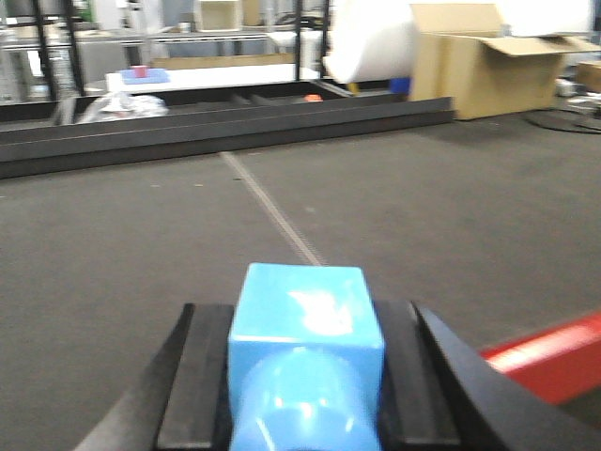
Point to the bright blue block, then give the depth in mm. (Use "unknown" if it's out of view.)
[302, 304], 103 mm
